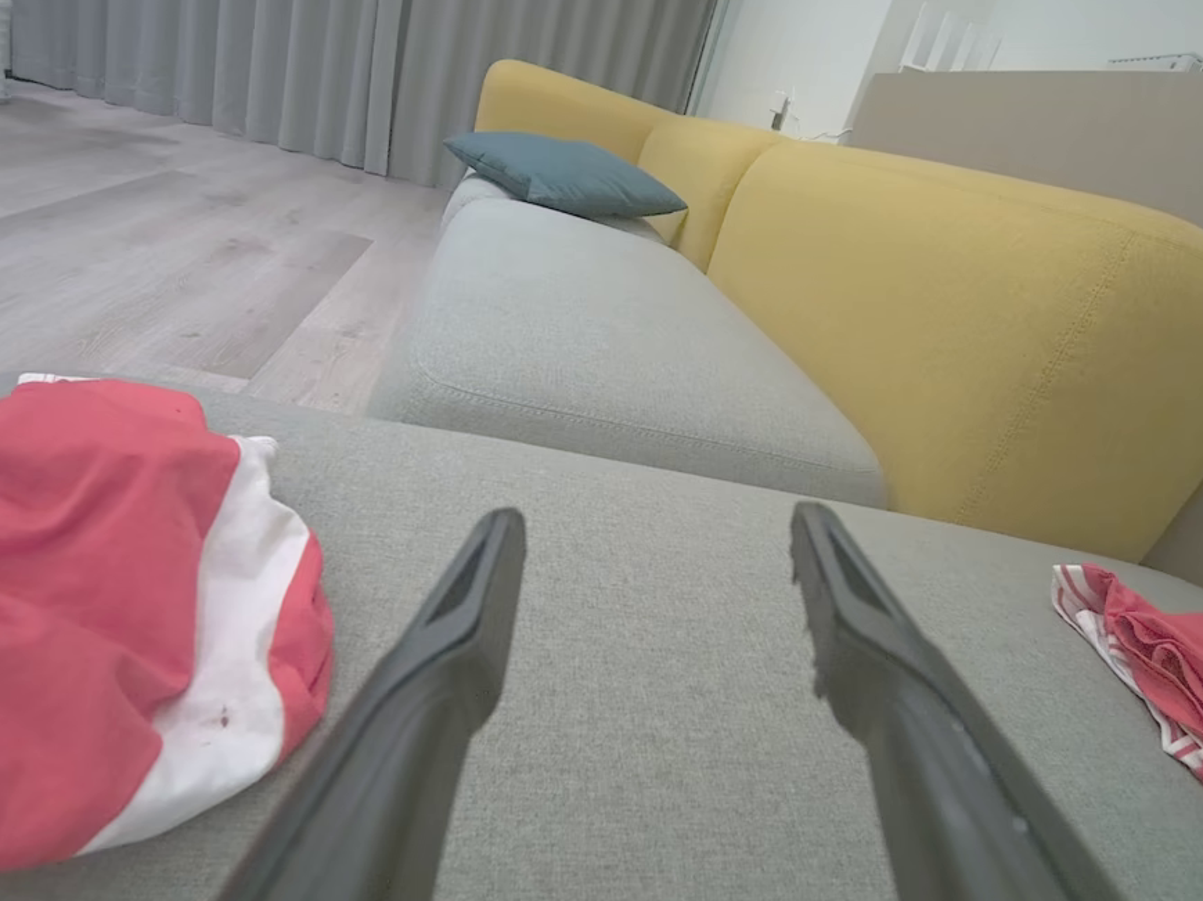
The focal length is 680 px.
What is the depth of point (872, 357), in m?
0.92
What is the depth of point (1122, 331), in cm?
64.7
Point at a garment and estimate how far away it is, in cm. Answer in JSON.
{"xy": [53, 620], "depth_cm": 18.0}
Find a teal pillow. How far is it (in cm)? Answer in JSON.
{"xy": [558, 173], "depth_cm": 161.9}
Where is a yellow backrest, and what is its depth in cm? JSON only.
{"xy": [1032, 330], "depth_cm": 68.2}
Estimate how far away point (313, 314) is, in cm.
153.0
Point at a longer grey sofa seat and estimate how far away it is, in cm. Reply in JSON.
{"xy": [662, 814], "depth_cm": 23.8}
